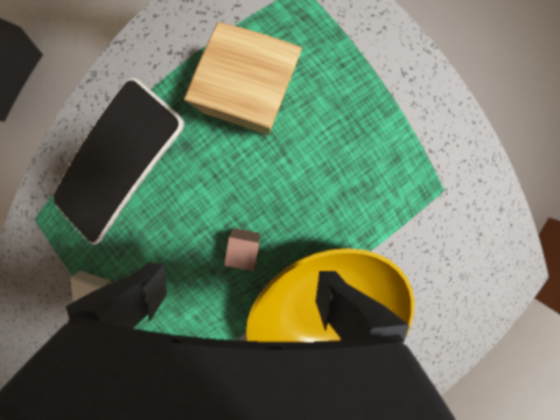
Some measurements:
Question: Sideways, where's the phone located at column 116, row 159 compared to the fingertips (inches)? Round it.
Answer: Around 4 inches left.

Question: how far is the cube located at column 243, row 77 away from the gripper tips
[inches] Round it.
Answer: I'd put it at 5 inches.

Question: Does the hand have to go higher or lower in its camera image to point at the bowl located at column 298, row 294?
Answer: Go down.

Question: How do I reposition the tool tip sideways and up or down so it's aimed at point column 456, row 228 (inches)? Round it.
Answer: Correction is 8 inches right and 0 inches up.

Question: Work out how far the block located at column 242, row 249 is from the camera's viewpoint. [inches] Round it.
Answer: I'd say 8 inches.

